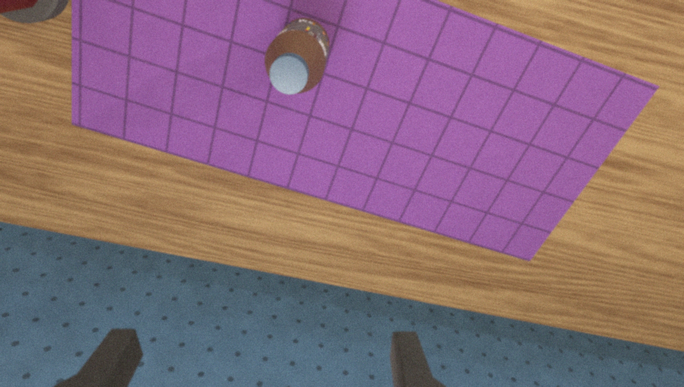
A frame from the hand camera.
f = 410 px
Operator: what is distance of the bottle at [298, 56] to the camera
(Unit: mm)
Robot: It's 326 mm away.
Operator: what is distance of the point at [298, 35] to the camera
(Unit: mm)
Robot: I'd estimate 345 mm.
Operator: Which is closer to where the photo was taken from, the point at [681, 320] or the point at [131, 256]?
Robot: The point at [681, 320], I think.
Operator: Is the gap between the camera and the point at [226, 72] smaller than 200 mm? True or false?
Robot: false
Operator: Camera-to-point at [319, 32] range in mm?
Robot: Somewhere near 392 mm.
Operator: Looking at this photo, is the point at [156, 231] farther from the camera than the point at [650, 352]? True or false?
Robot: false
